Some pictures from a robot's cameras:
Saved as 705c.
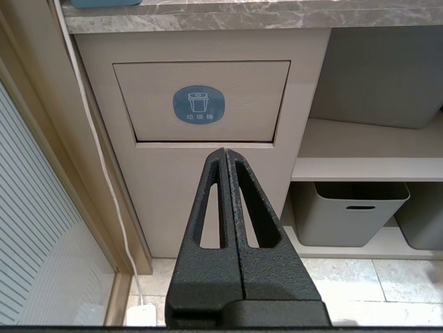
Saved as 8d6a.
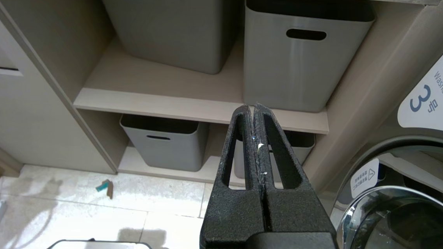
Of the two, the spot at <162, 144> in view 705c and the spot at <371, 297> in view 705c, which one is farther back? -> The spot at <371, 297> in view 705c, it's more distant.
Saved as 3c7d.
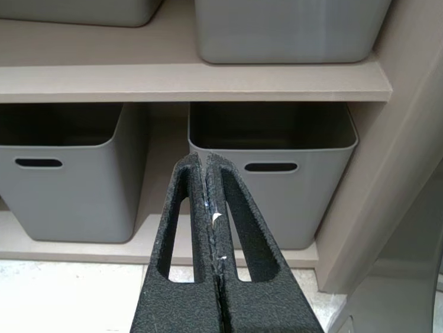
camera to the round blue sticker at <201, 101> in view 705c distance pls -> Roughly 57.3 centimetres.
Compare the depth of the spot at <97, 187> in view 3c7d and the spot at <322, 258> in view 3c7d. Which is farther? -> That's the spot at <322, 258> in view 3c7d.
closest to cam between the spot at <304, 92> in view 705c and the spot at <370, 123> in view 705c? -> The spot at <304, 92> in view 705c is nearer the lens.
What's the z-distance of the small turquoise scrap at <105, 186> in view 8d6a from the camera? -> Depth: 103.2 centimetres.
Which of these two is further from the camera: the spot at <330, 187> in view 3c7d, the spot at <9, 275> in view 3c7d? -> The more distant is the spot at <9, 275> in view 3c7d.
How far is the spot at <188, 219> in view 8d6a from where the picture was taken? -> I'd say 97.8 centimetres.
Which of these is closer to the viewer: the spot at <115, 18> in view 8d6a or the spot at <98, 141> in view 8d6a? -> The spot at <115, 18> in view 8d6a is closest.
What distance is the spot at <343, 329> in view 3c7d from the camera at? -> About 65.7 centimetres.
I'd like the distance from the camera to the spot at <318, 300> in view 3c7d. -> I'd estimate 80.0 centimetres.
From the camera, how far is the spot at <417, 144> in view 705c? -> I'd say 84.0 centimetres.
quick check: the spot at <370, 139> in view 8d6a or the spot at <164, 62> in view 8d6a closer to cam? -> It's the spot at <370, 139> in view 8d6a.
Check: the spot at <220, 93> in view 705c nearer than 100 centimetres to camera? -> yes
